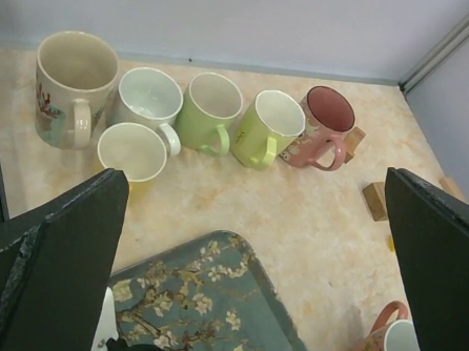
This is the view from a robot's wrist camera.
| the yellow mug seen at (130, 149) side relative to gripper (left/right) | Left. |
